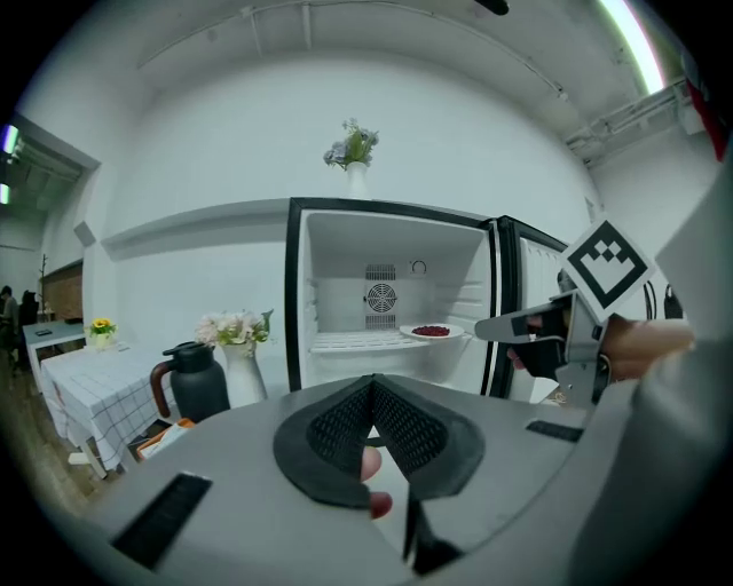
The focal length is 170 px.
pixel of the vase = (355, 173)
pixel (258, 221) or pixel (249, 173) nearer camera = pixel (249, 173)
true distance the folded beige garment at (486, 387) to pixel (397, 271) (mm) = not in the image
